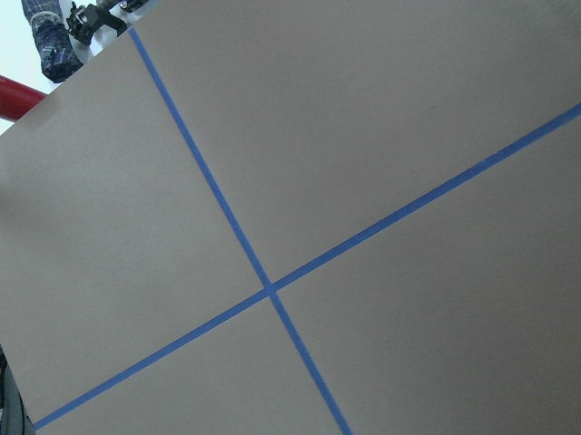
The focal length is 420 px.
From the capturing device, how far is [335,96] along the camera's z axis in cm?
47.8

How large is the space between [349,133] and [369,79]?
0.209 ft

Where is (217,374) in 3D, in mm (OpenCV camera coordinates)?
(-87, 183, 498)

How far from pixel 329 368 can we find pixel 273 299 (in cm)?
9.7

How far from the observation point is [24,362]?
23.01 inches

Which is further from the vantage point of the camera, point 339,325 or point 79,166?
point 79,166

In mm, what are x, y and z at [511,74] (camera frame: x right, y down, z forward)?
(223, -147, 425)

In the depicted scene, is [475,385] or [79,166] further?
[79,166]

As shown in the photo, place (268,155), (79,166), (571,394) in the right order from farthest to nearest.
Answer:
(79,166), (268,155), (571,394)

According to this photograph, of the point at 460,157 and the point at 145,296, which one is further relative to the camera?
the point at 145,296

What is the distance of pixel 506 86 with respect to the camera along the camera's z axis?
0.426m

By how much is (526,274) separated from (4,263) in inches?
26.39

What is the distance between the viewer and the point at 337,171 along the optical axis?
471 millimetres

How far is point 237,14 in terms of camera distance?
1.708ft

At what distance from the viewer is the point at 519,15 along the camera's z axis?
42.6cm

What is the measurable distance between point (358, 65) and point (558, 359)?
0.361 m

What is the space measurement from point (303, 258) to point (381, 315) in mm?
104

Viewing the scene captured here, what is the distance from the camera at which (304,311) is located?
1.549 feet

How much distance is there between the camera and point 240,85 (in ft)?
1.684

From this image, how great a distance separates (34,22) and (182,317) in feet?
1.859

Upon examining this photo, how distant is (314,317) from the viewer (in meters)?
0.469

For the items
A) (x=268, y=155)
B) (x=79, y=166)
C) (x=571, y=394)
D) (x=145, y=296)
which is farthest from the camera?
(x=79, y=166)

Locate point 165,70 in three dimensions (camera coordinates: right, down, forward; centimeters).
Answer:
(-16.2, -19.4, 54.6)
